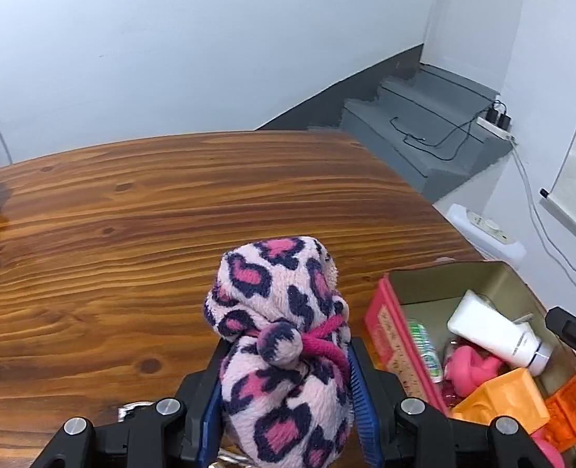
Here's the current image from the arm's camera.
Prompt: Estimate depth: the spot at x=138, y=24.
Response: 1257 millimetres

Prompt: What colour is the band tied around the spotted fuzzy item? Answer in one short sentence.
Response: The band is bright pink.

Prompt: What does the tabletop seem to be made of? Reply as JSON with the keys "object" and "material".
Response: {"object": "tabletop", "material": "wood"}

Prompt: Farther one, the spot at x=292, y=102 or the leopard-print plush pouch at pixel x=281, y=360?
Response: The spot at x=292, y=102

Prompt: Judging from the image, how far is the spot at x=138, y=24 from the leopard-print plush pouch at pixel x=281, y=360?
Response: 1793 millimetres

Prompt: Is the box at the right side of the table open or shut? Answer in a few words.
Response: Open at the top

